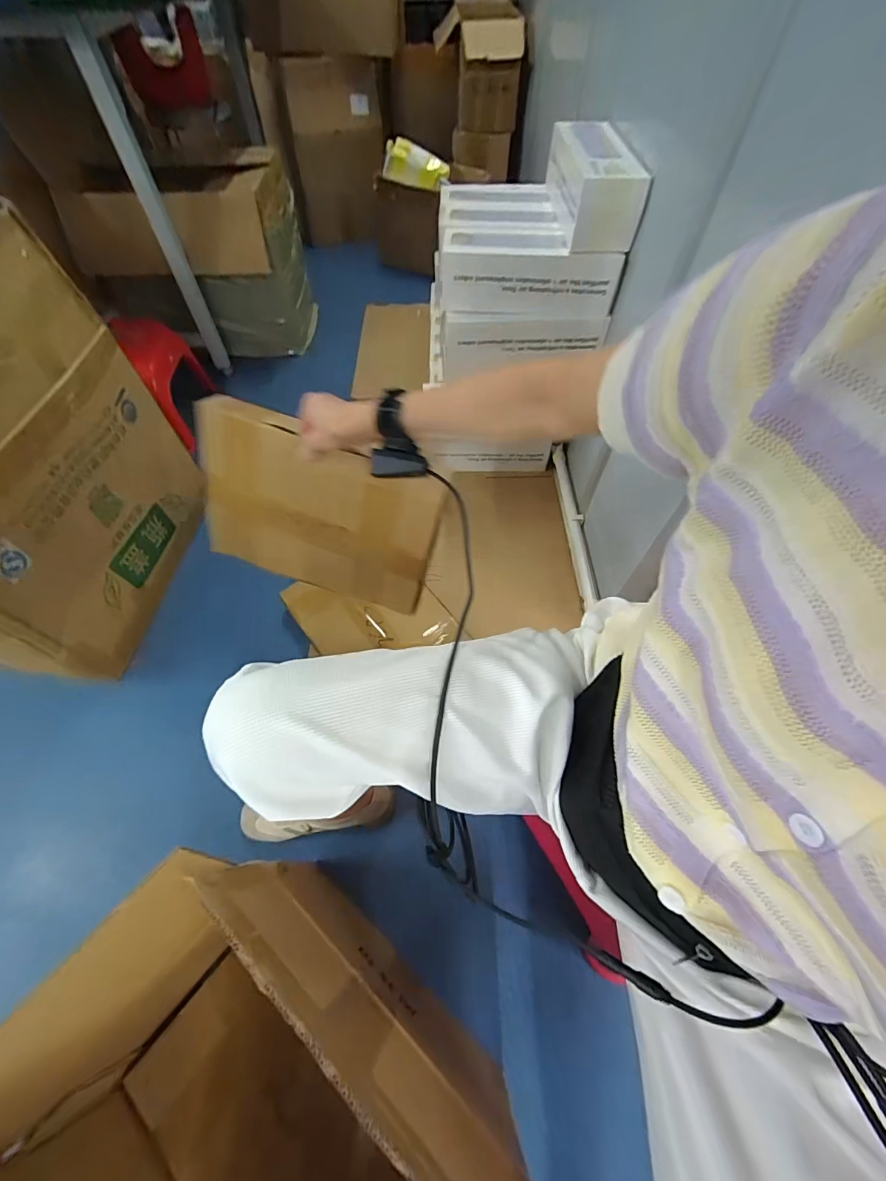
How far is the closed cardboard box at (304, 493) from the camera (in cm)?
65.3
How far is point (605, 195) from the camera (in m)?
0.753
